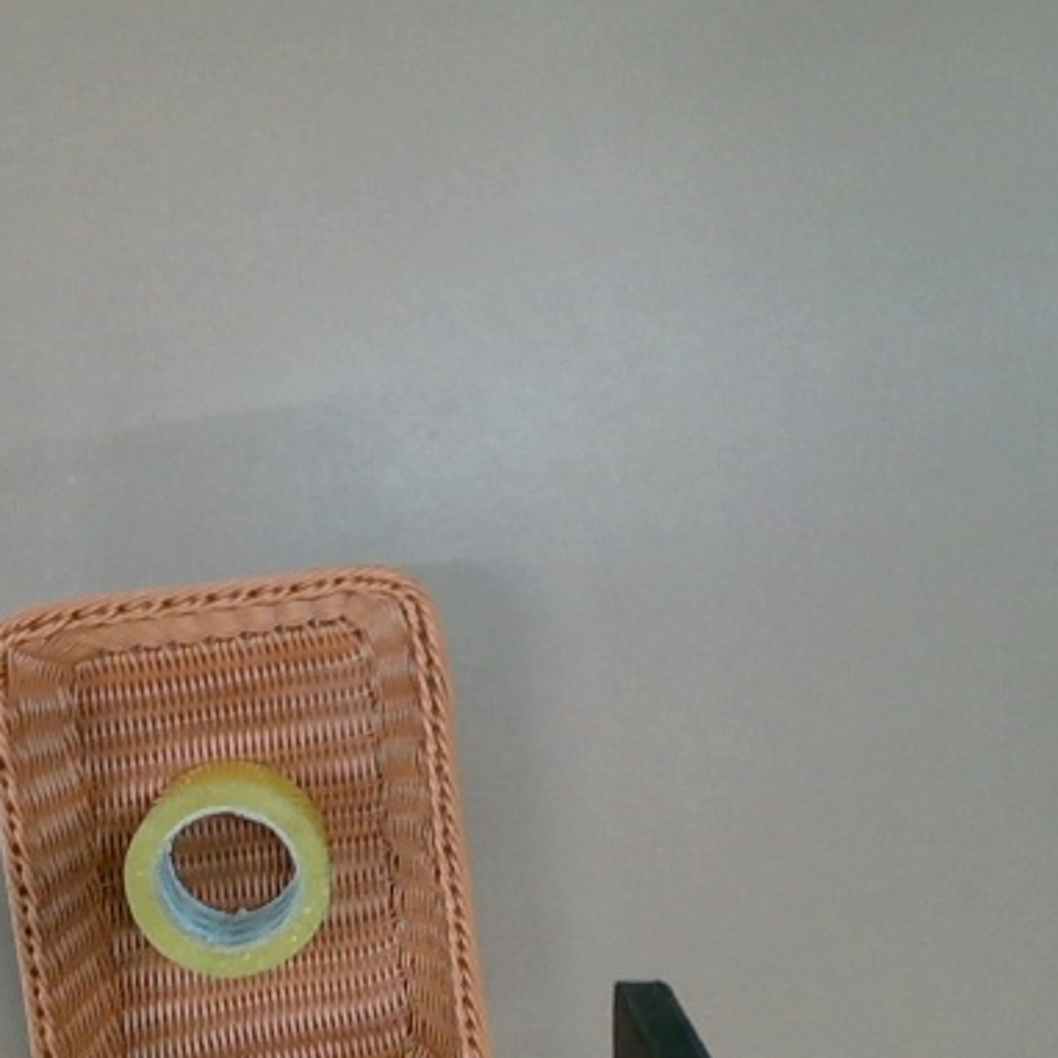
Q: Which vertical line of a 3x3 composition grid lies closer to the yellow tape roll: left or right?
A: Left.
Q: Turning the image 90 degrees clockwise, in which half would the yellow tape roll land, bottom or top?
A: Top.
